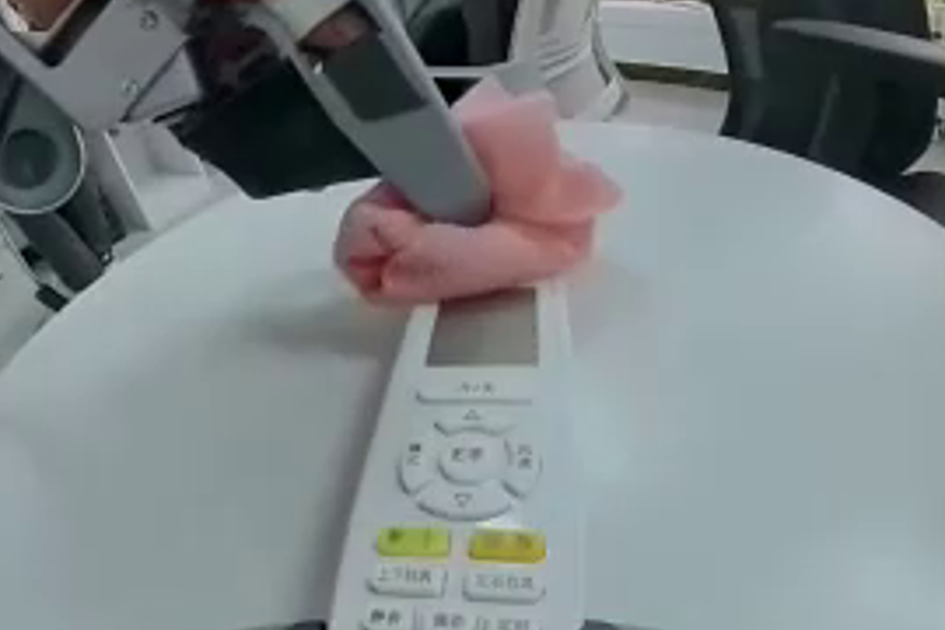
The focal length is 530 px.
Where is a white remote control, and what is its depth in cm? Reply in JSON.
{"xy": [456, 607], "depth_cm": 10.6}
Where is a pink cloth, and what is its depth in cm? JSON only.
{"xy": [404, 260], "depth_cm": 17.7}
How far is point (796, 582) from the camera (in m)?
0.11
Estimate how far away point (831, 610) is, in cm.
10.6
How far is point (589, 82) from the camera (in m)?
1.04
